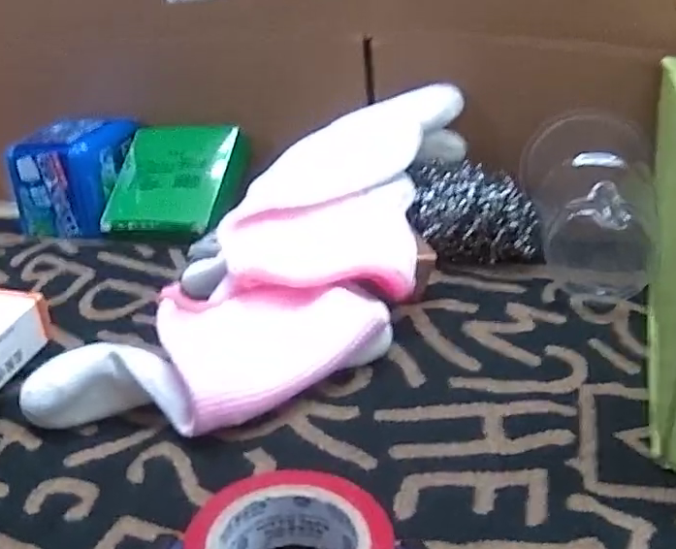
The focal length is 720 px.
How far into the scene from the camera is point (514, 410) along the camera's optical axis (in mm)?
198

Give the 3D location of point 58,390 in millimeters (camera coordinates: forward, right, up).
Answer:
(189, -77, -31)

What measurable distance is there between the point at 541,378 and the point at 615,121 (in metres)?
0.138

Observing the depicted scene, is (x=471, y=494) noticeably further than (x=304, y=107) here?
No

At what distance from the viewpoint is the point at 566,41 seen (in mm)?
284

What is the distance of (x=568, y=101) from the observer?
29.5 centimetres

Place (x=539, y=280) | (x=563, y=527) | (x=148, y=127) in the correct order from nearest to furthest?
(x=563, y=527) < (x=539, y=280) < (x=148, y=127)

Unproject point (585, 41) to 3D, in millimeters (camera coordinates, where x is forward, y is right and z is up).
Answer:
(280, 102, 100)

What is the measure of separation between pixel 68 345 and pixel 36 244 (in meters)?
0.102

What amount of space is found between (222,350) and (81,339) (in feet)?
0.236

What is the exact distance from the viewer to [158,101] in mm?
369

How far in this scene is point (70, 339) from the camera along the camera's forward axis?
9.70 inches

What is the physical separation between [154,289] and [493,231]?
0.132 metres

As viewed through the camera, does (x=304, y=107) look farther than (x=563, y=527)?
Yes

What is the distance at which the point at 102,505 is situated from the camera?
0.561 feet

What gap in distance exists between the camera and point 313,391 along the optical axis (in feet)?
0.687

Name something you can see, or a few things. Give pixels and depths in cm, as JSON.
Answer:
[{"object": "steel scrubber", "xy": [467, 214], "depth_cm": 27.8}]

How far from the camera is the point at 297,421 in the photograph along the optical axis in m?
0.197
